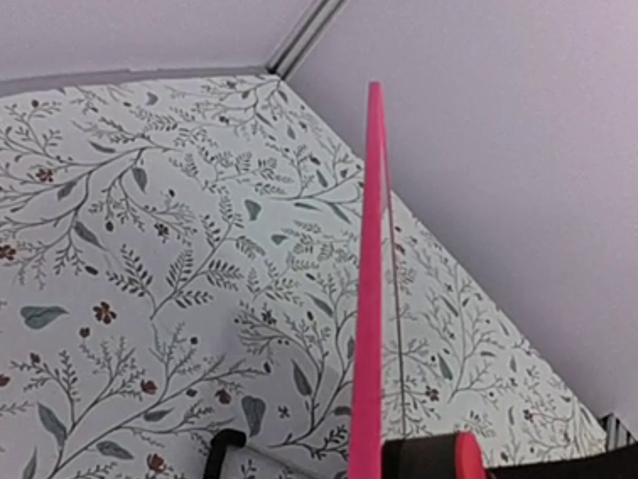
far object the surface at (605, 177) vs the surface at (102, 103) ... surface at (605, 177)
camera distance difference the surface at (520, 69) vs the surface at (370, 201) (centimeters) ... 51
sensor-to-surface at (623, 402) distance (centimeters) ... 73
distance between the surface at (520, 69) and the surface at (102, 103) (centimeters) ... 51
